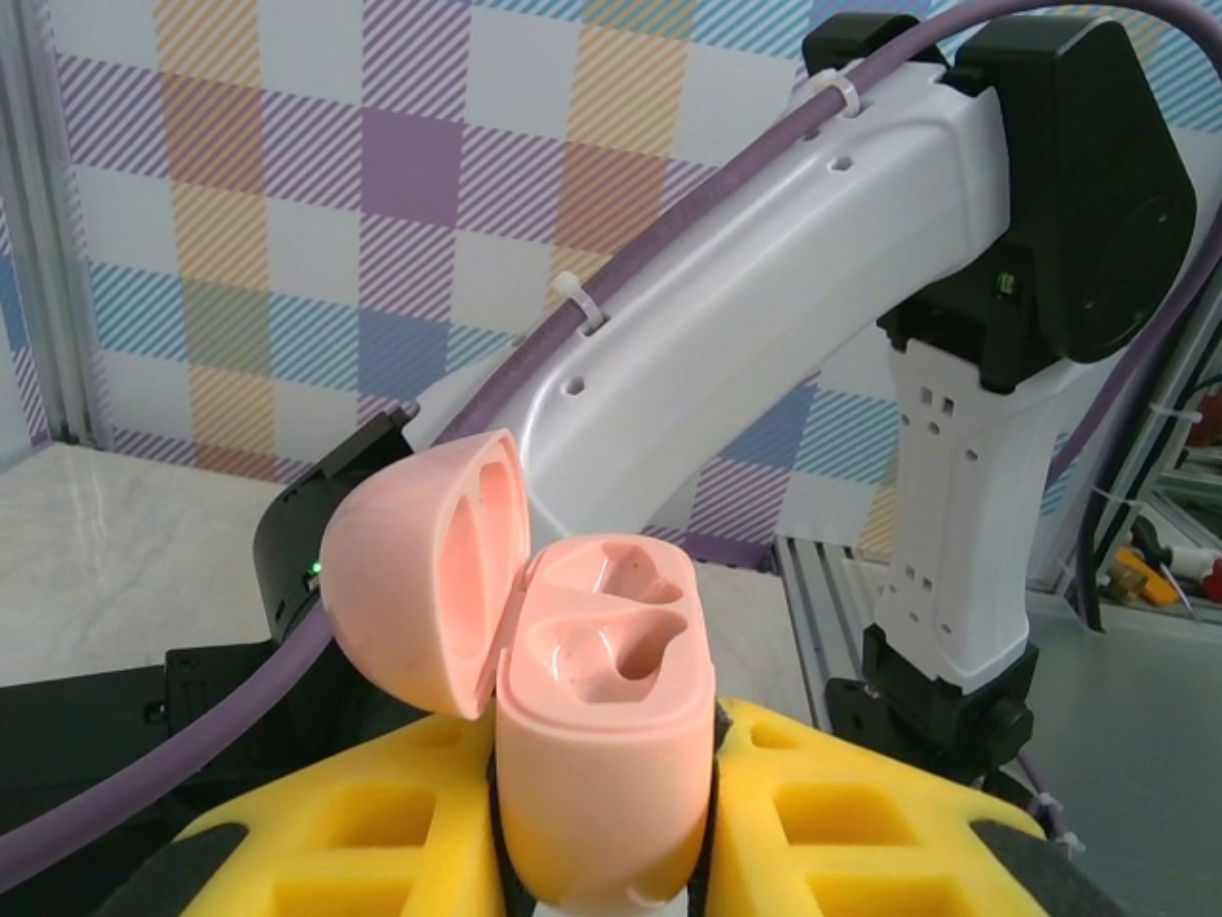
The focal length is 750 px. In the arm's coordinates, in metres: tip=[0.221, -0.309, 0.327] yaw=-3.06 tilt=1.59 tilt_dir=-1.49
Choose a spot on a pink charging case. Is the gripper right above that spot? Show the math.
Pink charging case: at (602, 736)
Spot straight below the gripper: (606, 744)
Offset right in the image ≈ -0.005 m
Offset up in the image ≈ -0.024 m
Image right, in the arm's axes = (cos(yaw), sin(yaw)) = (cos(-3.06), sin(-3.06)) = (-0.997, -0.082)
Image up, in the arm's axes = (-sin(yaw), cos(yaw)) = (0.082, -0.997)
Move = offset right · image right + offset up · image up = -0.005 · (-0.997, -0.082) + (-0.024) · (0.082, -0.997) = (0.003, 0.024) m
Goal = tip + move = (0.221, -0.309) + (0.003, 0.024) = (0.224, -0.285) m
Distance to move = √(0.003² + 0.024²) = 0.024 m
Lined up (within 0.02 m)? 0.024 ≥ 0.02, so no
